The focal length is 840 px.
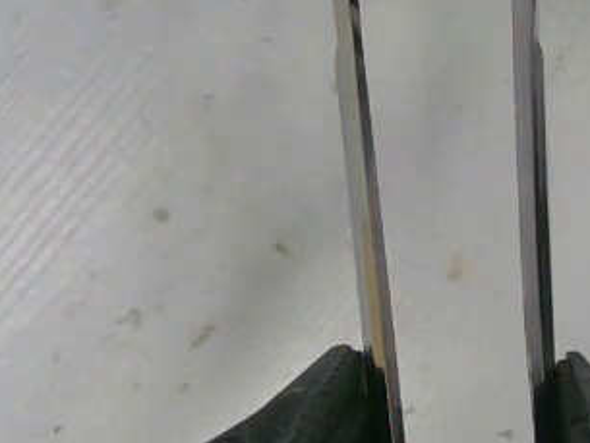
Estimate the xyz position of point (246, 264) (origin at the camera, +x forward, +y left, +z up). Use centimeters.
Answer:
(31.3, 1.6, -1.6)

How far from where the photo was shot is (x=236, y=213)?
312 millimetres

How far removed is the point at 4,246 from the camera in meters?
0.304

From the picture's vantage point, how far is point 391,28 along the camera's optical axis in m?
0.317

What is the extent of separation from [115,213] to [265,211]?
0.050 meters

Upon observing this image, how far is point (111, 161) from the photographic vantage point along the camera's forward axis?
0.307 meters

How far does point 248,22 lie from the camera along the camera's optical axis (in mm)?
311

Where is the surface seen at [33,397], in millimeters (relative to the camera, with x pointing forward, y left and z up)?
(305, 86, -60)

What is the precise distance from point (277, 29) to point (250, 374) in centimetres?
12.4

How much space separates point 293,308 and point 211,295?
0.029 meters

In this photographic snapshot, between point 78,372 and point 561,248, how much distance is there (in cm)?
18.5

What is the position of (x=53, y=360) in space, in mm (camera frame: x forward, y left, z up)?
(306, 79, -48)

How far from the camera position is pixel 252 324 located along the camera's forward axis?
313 millimetres

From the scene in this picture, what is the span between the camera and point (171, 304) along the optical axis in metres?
0.310

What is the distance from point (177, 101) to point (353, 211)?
0.234ft

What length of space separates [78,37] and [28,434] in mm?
134

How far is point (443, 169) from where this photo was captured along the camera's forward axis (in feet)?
1.052

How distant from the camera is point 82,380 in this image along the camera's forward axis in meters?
0.307
